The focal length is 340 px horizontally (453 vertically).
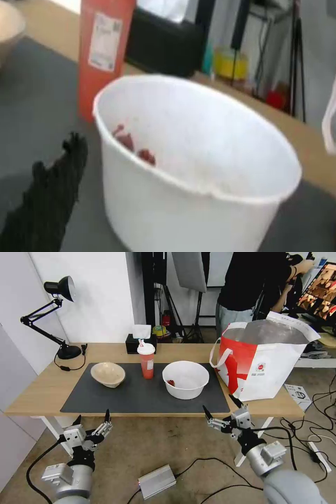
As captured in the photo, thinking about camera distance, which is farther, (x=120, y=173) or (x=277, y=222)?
(x=277, y=222)

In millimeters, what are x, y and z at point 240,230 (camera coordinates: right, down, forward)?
(67, 73, 306)

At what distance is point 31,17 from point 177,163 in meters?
0.580

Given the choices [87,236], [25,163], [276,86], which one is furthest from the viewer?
[276,86]

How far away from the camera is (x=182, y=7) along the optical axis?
80.6 cm

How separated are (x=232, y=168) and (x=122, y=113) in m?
0.160

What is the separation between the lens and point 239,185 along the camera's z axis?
17.72 inches

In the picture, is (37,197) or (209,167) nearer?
(37,197)

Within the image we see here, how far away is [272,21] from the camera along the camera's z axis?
1984 millimetres

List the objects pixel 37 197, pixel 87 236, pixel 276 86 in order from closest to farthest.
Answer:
pixel 37 197
pixel 87 236
pixel 276 86

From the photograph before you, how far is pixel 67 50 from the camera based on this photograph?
30.28 inches

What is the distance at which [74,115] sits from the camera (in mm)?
544

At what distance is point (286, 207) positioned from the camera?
0.487 metres

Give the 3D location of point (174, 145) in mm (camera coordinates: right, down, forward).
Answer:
(10, 21, 477)

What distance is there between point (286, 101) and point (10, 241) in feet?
10.191

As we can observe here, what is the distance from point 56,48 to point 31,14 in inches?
7.50

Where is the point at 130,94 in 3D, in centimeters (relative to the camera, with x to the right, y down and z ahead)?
(-4.7, -2.9, 44.0)

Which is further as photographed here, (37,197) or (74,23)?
(74,23)

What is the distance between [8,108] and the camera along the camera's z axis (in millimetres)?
514

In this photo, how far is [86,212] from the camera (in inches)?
15.08

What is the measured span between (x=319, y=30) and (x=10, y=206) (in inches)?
131.90

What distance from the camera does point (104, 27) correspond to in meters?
0.489

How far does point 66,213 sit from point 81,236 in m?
0.264
